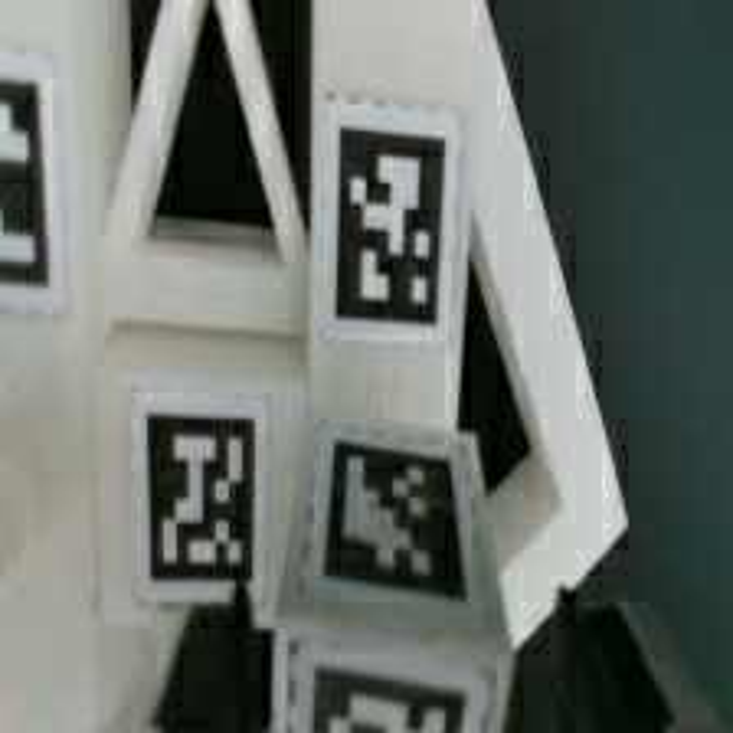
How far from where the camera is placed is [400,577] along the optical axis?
0.073 meters

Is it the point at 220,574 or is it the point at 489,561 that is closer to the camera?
the point at 489,561

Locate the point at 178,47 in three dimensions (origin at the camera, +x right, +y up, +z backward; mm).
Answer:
(-37, 33, -98)

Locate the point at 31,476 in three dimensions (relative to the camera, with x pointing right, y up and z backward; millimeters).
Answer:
(-64, -12, -97)

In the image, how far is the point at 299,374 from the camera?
3.96 inches

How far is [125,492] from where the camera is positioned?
0.099m

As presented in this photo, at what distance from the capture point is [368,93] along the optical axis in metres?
0.092

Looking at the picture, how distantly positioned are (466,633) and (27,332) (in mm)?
82

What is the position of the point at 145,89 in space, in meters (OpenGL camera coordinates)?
(-0.043, 0.029, -0.099)

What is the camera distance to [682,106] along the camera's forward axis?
0.187m

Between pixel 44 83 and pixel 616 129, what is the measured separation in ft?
0.571

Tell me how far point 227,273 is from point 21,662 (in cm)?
6.0

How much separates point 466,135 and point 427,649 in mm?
54

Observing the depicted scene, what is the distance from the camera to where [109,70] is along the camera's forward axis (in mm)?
103

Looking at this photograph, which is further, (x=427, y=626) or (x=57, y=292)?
(x=57, y=292)

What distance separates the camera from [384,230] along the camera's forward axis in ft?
0.317

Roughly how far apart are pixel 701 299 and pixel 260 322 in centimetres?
17.8

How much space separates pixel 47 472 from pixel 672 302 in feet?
0.673

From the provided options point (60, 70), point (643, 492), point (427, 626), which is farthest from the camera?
point (643, 492)

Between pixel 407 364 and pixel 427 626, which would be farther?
pixel 407 364

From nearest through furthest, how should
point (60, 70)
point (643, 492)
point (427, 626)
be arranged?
1. point (427, 626)
2. point (60, 70)
3. point (643, 492)

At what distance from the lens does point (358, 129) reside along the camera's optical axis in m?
0.093

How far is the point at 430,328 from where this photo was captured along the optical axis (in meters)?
0.100
